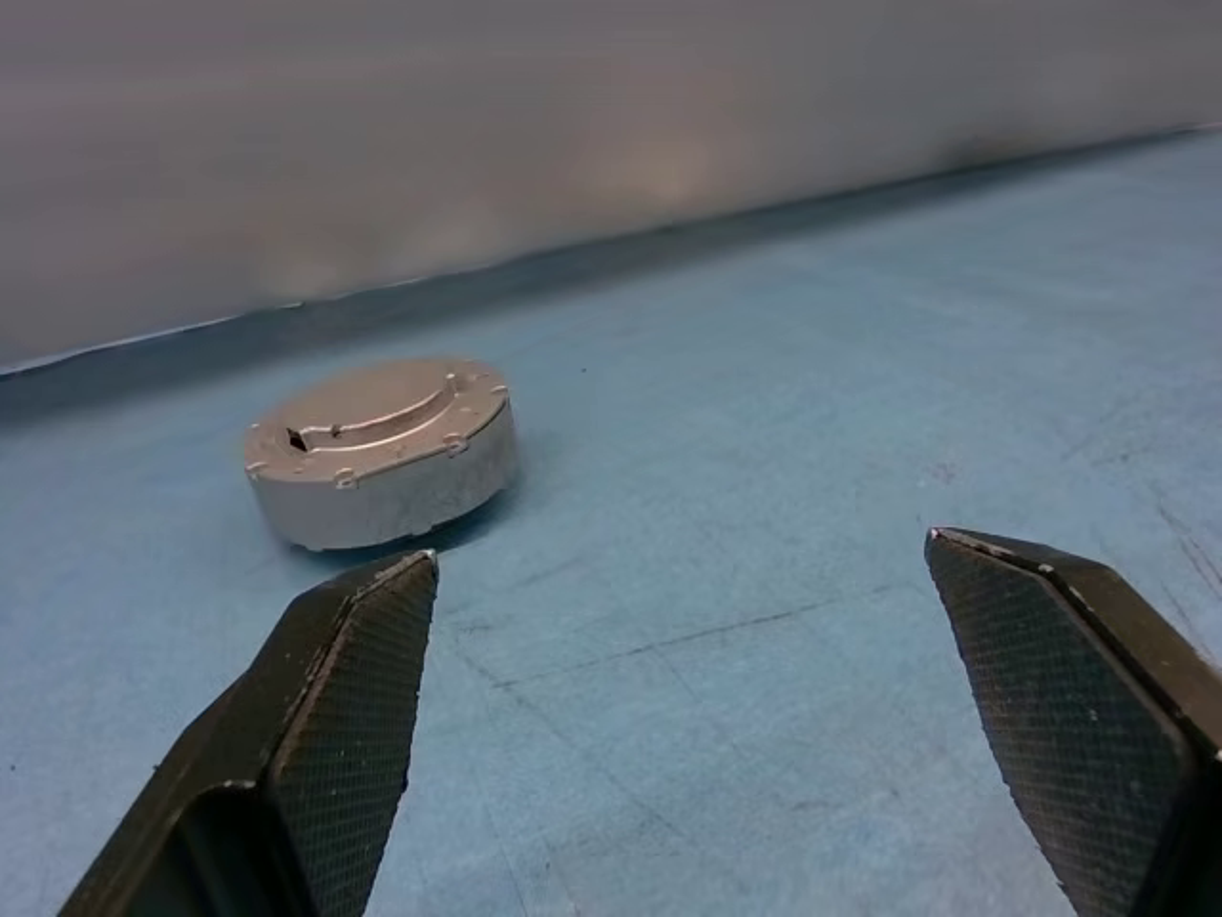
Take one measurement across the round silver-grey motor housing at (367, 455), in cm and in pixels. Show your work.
Real size ≈ 8.6 cm
Opposite edges: (251, 482), (512, 423)
Apparent size = √((512 - 251)² + (482 - 423)²) = 268 px
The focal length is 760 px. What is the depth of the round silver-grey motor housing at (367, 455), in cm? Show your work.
Depth = focal length · real size / apparent size = 760 · 8.6 / 268 = 24.4 cm
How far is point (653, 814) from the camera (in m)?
0.155
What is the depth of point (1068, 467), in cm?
25.0
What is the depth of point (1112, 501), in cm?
23.2
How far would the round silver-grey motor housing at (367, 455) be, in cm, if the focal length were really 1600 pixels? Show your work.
Depth = focal length · real size / apparent size = 1600 · 8.6 / 268 = 51.3 cm
